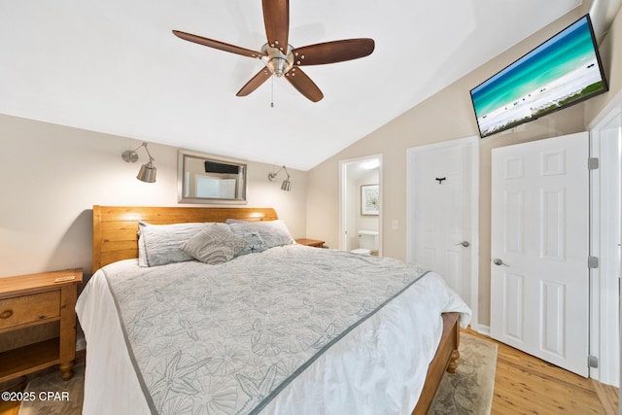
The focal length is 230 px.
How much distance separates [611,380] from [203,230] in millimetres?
3563

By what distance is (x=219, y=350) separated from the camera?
0.83 metres

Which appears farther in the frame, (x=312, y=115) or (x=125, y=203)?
(x=312, y=115)

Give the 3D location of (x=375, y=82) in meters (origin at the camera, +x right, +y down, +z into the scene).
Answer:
(0.71, -1.37, 2.52)

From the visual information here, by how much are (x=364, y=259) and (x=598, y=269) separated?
1.77 meters

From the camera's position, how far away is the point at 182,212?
2738mm

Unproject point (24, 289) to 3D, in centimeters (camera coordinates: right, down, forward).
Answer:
(-199, 57, 161)

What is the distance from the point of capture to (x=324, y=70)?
223 centimetres

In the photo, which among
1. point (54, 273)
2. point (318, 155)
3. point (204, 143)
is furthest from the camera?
point (318, 155)

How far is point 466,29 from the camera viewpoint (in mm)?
2094

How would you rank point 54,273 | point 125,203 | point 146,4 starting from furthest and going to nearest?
1. point 125,203
2. point 54,273
3. point 146,4

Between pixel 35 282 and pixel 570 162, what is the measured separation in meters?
4.33

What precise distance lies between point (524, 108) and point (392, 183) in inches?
61.0

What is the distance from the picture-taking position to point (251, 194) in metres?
3.53

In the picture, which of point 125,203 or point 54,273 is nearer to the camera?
point 54,273

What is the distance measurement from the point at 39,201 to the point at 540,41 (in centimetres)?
482

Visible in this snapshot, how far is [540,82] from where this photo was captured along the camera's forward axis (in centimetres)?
190

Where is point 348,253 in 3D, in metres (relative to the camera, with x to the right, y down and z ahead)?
(0.40, 0.49, 2.49)

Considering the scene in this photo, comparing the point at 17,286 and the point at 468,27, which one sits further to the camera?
the point at 468,27

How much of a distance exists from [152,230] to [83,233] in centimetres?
60

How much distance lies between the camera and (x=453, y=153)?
9.20ft

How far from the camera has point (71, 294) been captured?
1802mm

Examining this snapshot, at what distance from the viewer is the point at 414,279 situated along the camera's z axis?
1667 millimetres
